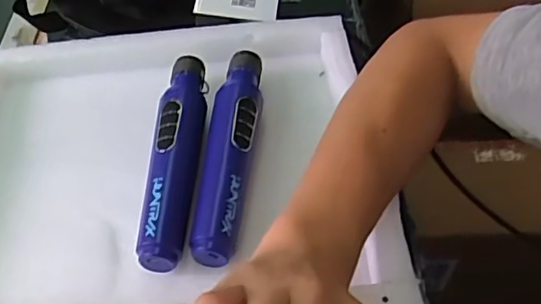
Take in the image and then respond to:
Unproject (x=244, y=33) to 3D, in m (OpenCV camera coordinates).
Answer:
(-0.025, -0.109, 0.514)

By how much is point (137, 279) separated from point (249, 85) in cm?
17.9

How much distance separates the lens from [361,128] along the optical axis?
1.255 feet

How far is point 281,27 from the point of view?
0.515 m

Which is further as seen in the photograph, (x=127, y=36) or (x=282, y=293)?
(x=127, y=36)

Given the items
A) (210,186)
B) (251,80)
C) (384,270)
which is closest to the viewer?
(384,270)

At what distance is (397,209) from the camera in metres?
0.381

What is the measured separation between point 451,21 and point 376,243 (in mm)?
179

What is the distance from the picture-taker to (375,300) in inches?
13.82

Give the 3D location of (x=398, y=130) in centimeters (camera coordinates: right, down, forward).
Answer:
(8.3, -1.5, 38.3)

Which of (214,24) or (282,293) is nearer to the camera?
(282,293)

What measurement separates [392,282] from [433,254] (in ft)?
1.127

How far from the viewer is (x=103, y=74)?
512 millimetres

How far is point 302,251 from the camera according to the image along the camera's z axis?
30.6 cm

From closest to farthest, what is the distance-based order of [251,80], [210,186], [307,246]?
1. [307,246]
2. [210,186]
3. [251,80]

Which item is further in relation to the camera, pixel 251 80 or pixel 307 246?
pixel 251 80

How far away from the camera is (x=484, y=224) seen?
64.0cm

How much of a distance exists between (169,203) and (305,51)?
21.1cm

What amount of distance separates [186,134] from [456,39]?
20.5cm

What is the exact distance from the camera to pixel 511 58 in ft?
1.274

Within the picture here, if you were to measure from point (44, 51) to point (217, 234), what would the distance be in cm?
26.4

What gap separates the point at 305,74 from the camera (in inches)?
20.31

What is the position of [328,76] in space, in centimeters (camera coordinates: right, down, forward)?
(4.9, -6.6, 49.7)
